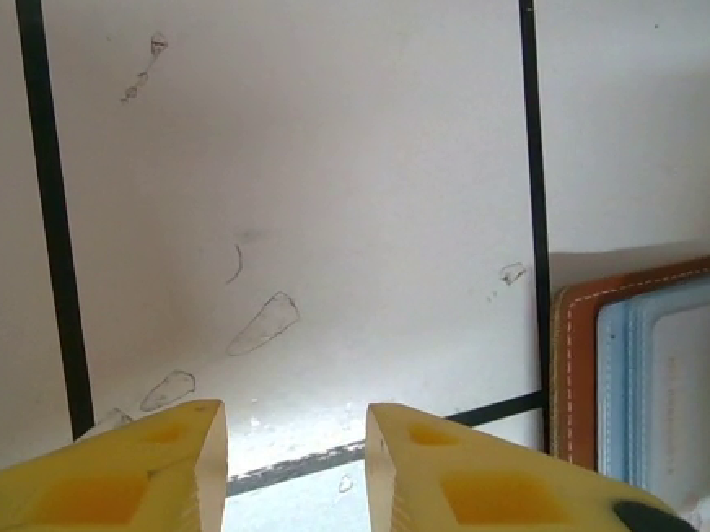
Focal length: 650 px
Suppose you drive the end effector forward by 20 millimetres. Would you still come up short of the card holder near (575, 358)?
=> yes
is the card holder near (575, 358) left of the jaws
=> no
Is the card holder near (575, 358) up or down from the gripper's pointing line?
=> down
